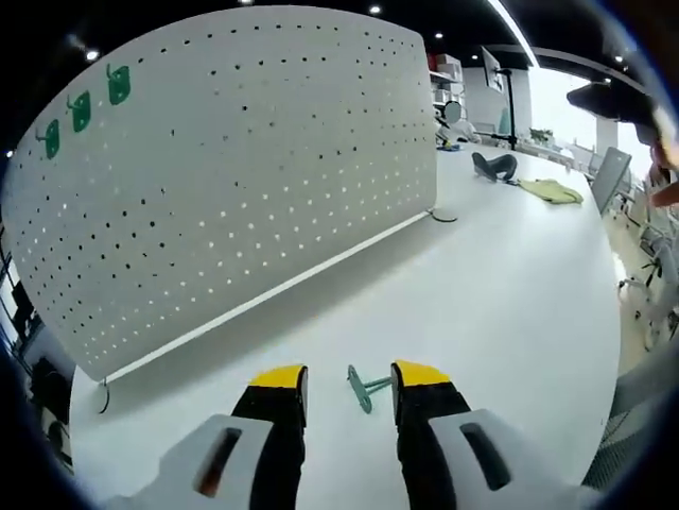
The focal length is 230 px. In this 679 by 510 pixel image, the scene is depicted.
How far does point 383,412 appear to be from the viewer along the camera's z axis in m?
0.146

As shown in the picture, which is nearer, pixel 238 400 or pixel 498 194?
pixel 238 400

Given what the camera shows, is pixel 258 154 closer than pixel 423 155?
Yes

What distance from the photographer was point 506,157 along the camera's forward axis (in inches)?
21.83

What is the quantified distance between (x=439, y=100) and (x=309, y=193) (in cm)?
397.5

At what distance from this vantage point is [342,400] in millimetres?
161

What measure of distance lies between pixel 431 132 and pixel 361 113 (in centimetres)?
16.5

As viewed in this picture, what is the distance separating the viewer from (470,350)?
0.175 m

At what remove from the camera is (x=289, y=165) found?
22.8cm

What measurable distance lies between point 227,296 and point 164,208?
13.0 cm

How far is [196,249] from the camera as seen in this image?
20.3 centimetres

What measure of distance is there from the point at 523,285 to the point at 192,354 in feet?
1.393

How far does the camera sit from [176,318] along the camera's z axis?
21.0cm

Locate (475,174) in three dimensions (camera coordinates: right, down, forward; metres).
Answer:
(0.450, -0.294, 0.638)

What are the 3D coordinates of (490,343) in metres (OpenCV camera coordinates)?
(0.141, 0.081, 0.174)

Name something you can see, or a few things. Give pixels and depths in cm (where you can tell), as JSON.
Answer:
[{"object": "loose green hook", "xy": [366, 388]}, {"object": "white pegboard mounting plate", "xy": [233, 181], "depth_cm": 20.0}, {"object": "yellow-green cloth", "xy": [552, 191]}, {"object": "white table", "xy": [499, 308], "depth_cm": 20.4}]

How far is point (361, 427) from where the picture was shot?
0.452 ft

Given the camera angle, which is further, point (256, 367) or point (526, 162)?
point (526, 162)
